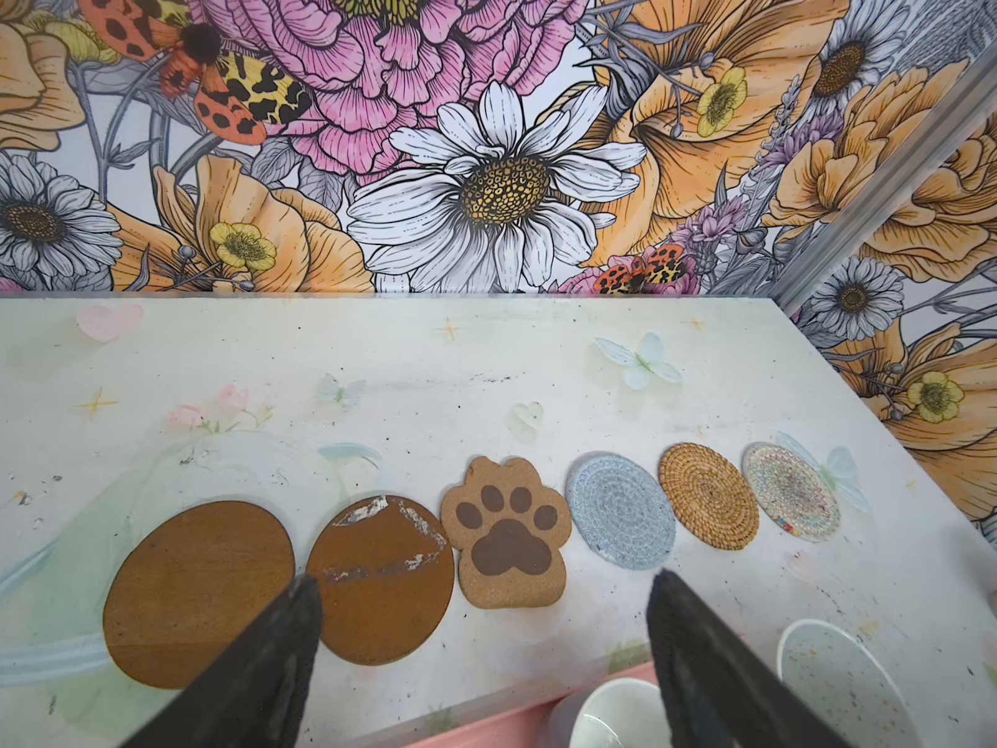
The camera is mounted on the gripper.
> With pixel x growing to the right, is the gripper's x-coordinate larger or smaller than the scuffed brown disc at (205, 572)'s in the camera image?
Larger.
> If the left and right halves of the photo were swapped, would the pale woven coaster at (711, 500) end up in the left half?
Yes.
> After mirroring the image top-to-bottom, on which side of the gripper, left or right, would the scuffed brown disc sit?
Left.
